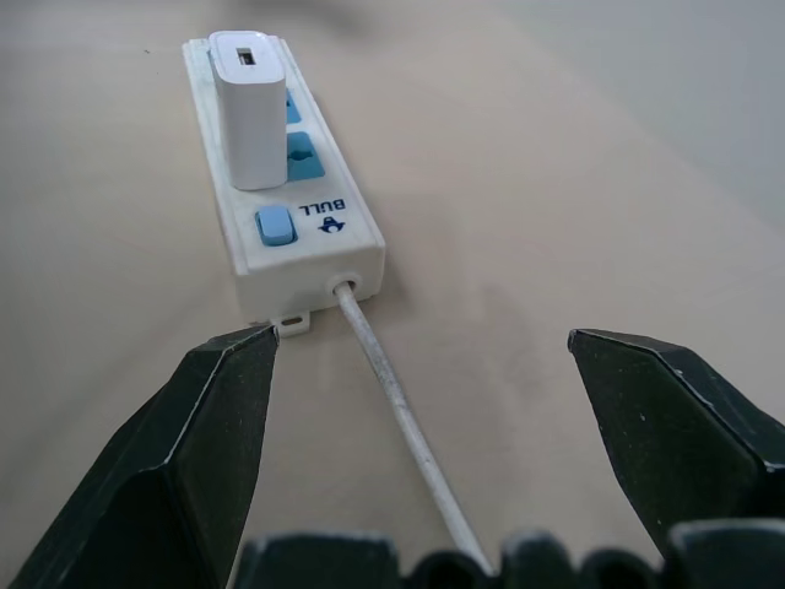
- What's the depth to the power strip at pixel [290, 266]?
1) 17 cm
2) 33 cm
- 1)
- How wide is the white charger at pixel [249, 73] from the gripper's point of view? Round it.
- 2 cm
- What's the real length of the white charger at pixel [249, 73], longest dimension?
1) 8 cm
2) 6 cm
3) 11 cm
4) 16 cm
- 2)
